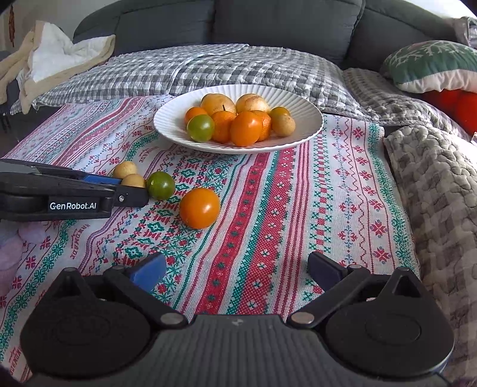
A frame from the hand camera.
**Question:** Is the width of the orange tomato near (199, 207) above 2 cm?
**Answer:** yes

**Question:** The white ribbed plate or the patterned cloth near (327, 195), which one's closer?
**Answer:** patterned cloth

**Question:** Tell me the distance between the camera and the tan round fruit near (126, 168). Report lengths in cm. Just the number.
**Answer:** 20.8

